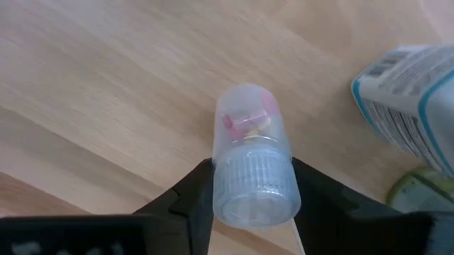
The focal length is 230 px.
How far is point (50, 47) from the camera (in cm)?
12.1
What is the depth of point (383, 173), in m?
0.15
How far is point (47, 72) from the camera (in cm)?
12.5
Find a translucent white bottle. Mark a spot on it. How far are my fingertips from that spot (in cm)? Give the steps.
Where the fingertips would meet: at (254, 166), depth ≈ 10.9 cm
Translucent white bottle: at (256, 195), depth ≈ 7.8 cm
Forward = object depth - fingertip depth = 7.8 - 10.9 = -3.1 cm
Right of the fingertips ≈ -0.2 cm
Down from the fingertips ≈ 0.5 cm
Straight-line distance = sqrt(forward^2 + right^2 + down^2) = sqrt((-3.1)^2 + (-0.2)^2 + 0.5^2) = 3.1 cm
